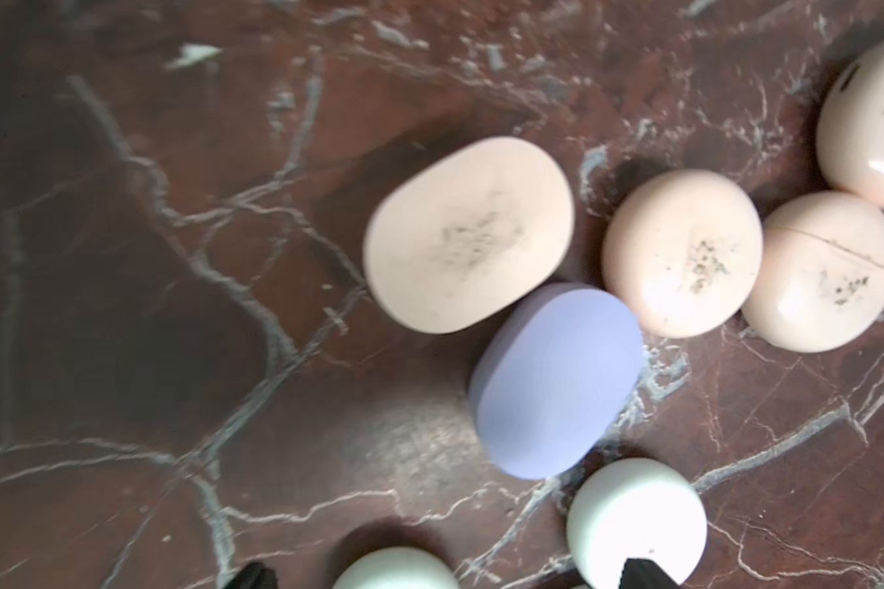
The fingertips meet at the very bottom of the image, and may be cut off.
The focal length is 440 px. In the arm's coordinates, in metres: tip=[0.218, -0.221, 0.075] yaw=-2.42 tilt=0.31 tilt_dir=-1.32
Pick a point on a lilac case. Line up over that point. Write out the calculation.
Lilac case: pixel (560, 366)
Going straight down, the gripper lands at: (423, 447)
Gap right in the image ≈ 0.039 m
Gap up in the image ≈ 0.034 m
Image right, in the arm's axes = (cos(yaw), sin(yaw)) = (cos(-2.42), sin(-2.42)) = (-0.751, -0.661)
Image up, in the arm's axes = (-sin(yaw), cos(yaw)) = (0.661, -0.751)
Move = gap right × image right + gap up × image up = 0.039 × (-0.751, -0.661) + 0.034 × (0.661, -0.751) = (-0.007, -0.051) m
Goal = tip + move = (0.218, -0.221) + (-0.007, -0.051) = (0.211, -0.272) m
Distance to move = √((-0.007)² + (-0.051)²) = 0.051 m
Lined up already (within 0.02 m)? 0.051 ≥ 0.02, so no
